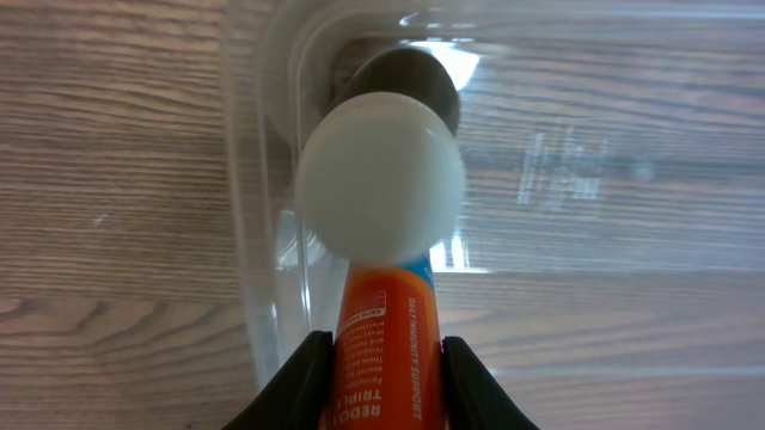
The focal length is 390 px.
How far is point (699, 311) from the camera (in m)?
0.221
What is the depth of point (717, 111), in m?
0.177
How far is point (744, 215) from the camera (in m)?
0.198
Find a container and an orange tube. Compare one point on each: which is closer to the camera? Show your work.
Container: at (599, 262), depth ≈ 20.6 cm
Orange tube: at (386, 380), depth ≈ 7.3 cm
Compare the depths: 7.3 < 20.6
Closer: orange tube
